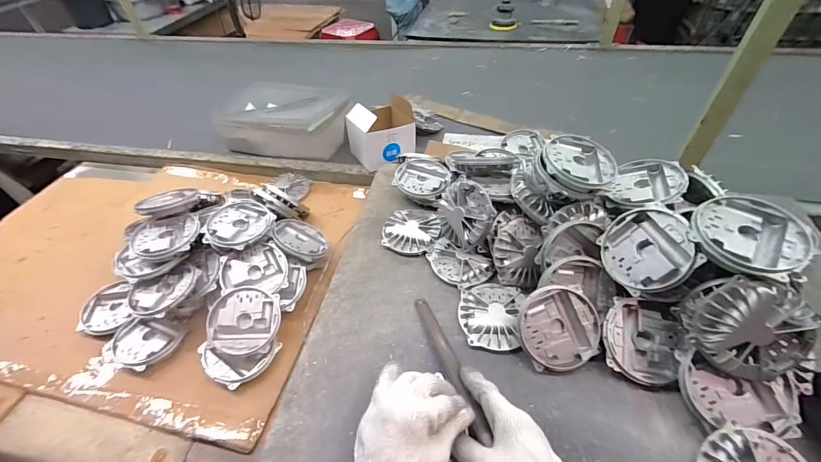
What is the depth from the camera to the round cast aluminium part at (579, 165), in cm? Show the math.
Edge pixels: (544, 145), (614, 180)
Real span across the view: about 11.9 cm
Span in pixels = sqrt((614 - 544)^2 + (180 - 145)^2) = 78 px
Focal length: about 360 px
Depth = focal length * real span / span in pixels = 360 * 11.9 / 78 = 54.9 cm
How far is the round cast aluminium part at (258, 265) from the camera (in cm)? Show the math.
Edge pixels: (221, 268), (289, 268)
Real span across the view: about 12.1 cm
Span in pixels = 289 - 221 = 68 px
Depth = focal length * real span / span in pixels = 360 * 12.1 / 68 = 64.1 cm
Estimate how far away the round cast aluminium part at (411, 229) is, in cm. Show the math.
Edge pixels: (380, 233), (442, 233)
Real span across the view: about 11.4 cm
Span in pixels = 442 - 380 = 62 px
Depth = focal length * real span / span in pixels = 360 * 11.4 / 62 = 66.2 cm
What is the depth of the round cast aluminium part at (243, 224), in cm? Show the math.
Edge pixels: (205, 241), (268, 209)
Real span across the view: about 13.0 cm
Span in pixels = sqrt((268 - 205)^2 + (241 - 209)^2) = 71 px
Depth = focal length * real span / span in pixels = 360 * 13.0 / 71 = 65.9 cm
